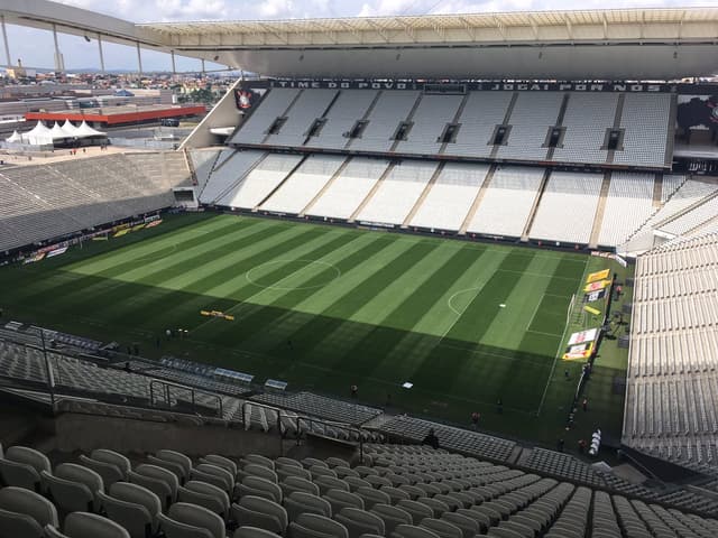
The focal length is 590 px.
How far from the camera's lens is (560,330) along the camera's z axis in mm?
31156

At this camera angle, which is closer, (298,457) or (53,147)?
(298,457)

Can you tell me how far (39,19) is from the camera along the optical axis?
3612cm

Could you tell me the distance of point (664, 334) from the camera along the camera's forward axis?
27.8m

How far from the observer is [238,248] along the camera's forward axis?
45500 millimetres

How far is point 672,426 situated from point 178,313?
2487 cm

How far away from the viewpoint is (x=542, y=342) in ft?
97.8

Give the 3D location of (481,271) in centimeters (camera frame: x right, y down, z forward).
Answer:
(834, 19, 3978)

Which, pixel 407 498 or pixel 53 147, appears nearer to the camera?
pixel 407 498

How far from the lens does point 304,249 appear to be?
44.9 m

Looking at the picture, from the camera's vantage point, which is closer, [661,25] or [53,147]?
[661,25]

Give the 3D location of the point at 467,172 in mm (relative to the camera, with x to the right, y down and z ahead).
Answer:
(10148, -9097, 54938)

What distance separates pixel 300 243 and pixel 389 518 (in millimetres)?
40401

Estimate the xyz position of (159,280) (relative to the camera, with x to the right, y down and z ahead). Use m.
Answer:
(-13.03, 0.77, 38.34)

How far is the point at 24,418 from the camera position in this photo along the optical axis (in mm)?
7520

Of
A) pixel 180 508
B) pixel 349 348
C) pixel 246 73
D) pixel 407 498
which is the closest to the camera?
pixel 180 508

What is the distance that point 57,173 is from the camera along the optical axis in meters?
53.2

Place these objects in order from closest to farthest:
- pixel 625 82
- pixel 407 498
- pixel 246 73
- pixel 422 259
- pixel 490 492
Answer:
pixel 407 498 < pixel 490 492 < pixel 422 259 < pixel 625 82 < pixel 246 73

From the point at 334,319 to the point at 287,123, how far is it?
3869 cm

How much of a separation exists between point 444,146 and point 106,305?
1387 inches

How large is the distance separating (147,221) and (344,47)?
2454 centimetres

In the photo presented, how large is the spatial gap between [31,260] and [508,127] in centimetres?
4230

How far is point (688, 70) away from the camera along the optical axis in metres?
49.8
